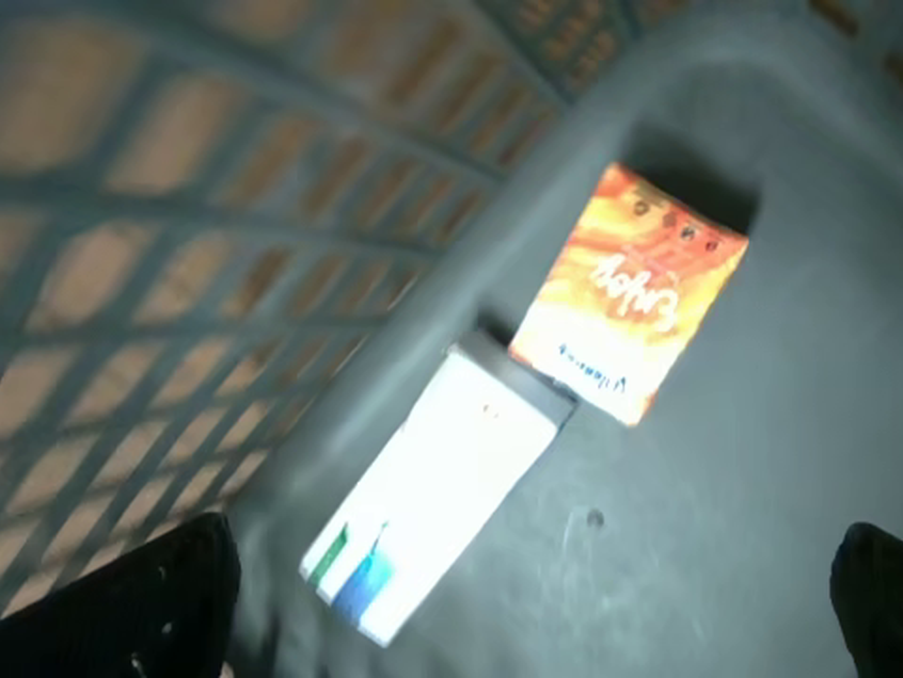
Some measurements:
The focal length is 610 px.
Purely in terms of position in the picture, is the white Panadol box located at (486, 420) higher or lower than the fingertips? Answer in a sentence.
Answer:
The white Panadol box located at (486, 420) is higher in the picture.
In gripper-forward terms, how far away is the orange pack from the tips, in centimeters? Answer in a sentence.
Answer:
Projected onto the approach axis, the distance from the fingertips to the orange pack comes to 11.6 centimeters.
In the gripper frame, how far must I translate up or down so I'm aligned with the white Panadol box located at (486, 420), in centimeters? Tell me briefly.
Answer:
You'd move 5.2 centimeters down.
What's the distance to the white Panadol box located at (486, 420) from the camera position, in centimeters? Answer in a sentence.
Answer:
Measured from the camera, the white Panadol box is 22.3 centimeters away.
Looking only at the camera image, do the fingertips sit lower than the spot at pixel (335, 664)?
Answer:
No.
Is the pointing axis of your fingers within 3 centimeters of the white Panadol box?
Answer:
No
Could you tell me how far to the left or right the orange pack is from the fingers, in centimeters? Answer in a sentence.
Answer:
The arm's lateral step to align the jaws with the orange pack is 3.4 centimeters right.
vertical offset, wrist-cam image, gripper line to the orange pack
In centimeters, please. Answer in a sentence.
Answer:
The gripper's vertical error to the orange pack, expressed in its own frame, is 0.9 centimeters up.
